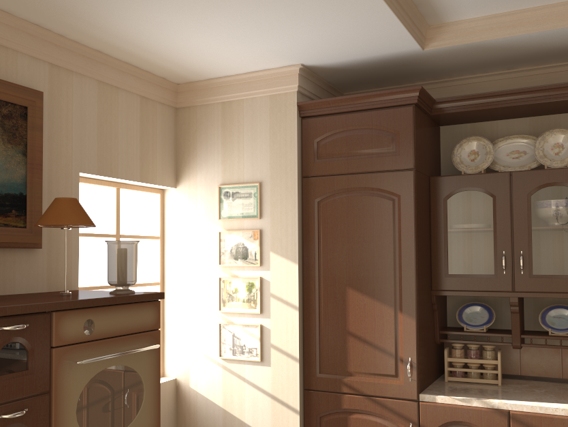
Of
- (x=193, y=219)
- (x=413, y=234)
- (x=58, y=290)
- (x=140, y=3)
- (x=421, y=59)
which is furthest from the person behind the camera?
(x=193, y=219)

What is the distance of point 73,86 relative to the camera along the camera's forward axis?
2840 mm

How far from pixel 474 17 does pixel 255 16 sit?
41.6 inches

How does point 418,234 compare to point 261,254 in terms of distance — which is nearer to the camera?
point 418,234

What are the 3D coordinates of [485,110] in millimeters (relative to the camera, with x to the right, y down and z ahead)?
(1037, -527, 3151)

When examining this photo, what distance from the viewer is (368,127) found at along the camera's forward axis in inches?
121

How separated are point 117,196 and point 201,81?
81 centimetres

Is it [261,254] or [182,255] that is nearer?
[261,254]

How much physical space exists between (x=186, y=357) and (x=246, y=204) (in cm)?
95

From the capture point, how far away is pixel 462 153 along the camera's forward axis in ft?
10.7

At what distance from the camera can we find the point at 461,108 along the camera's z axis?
10.4 ft

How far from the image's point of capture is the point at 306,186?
126 inches

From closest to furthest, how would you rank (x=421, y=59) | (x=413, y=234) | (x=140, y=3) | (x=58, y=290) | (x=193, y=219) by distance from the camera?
(x=140, y=3)
(x=58, y=290)
(x=413, y=234)
(x=421, y=59)
(x=193, y=219)

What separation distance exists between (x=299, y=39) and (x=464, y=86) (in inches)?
44.8

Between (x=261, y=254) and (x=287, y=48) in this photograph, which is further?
(x=261, y=254)

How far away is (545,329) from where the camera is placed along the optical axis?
10.5ft

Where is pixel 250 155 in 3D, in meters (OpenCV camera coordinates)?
(-0.19, -0.32, 3.33)

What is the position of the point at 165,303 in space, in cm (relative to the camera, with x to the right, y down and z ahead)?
(-70, 53, 352)

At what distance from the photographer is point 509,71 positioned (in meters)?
3.32

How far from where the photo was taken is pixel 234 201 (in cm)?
335

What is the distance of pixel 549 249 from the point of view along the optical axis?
2947mm

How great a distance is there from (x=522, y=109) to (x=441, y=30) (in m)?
0.61

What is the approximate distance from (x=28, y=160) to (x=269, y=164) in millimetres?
1234
